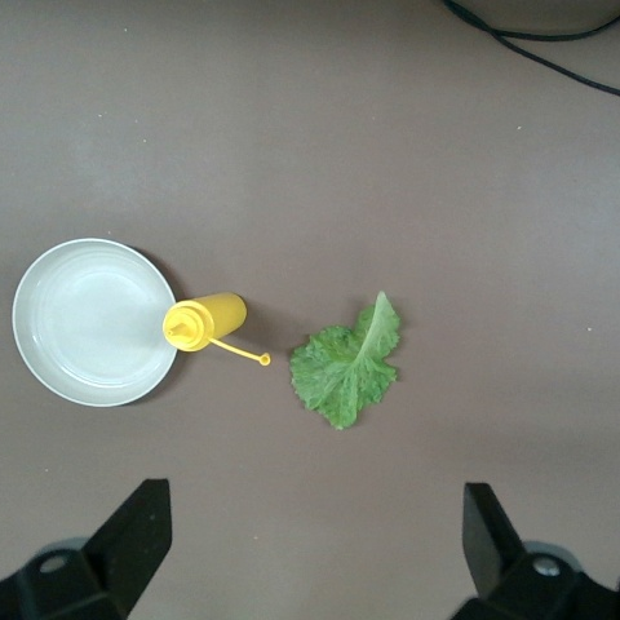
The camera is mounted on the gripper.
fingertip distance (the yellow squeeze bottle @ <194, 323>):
31.8 centimetres
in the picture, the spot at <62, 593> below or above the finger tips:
below
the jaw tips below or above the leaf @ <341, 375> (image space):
below
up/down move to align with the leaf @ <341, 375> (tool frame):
down by 6.4 centimetres
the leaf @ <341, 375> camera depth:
59.1 centimetres
